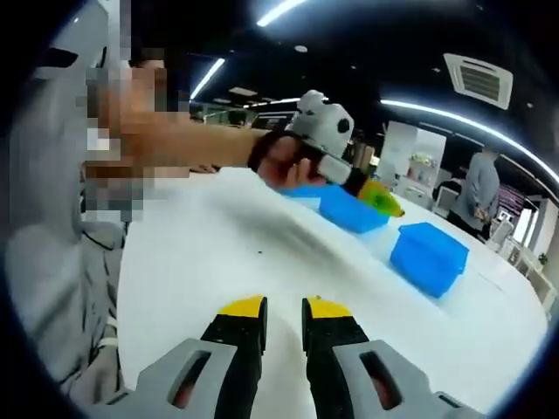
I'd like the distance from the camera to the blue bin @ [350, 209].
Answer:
316 millimetres.
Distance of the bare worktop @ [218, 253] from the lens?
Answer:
184 millimetres.
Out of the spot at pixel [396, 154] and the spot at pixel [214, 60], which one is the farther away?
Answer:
The spot at pixel [396, 154].
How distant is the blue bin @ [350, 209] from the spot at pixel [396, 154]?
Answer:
4630 millimetres.
